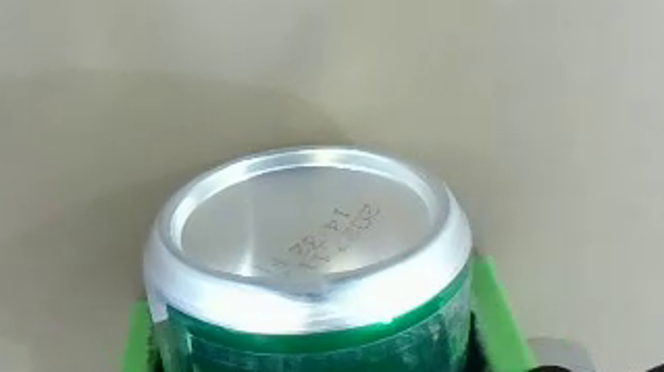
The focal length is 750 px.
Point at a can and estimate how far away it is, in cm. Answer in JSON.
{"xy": [309, 264], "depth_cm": 10.7}
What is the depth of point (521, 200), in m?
0.142
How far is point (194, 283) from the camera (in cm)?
10.5
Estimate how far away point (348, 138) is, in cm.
13.8
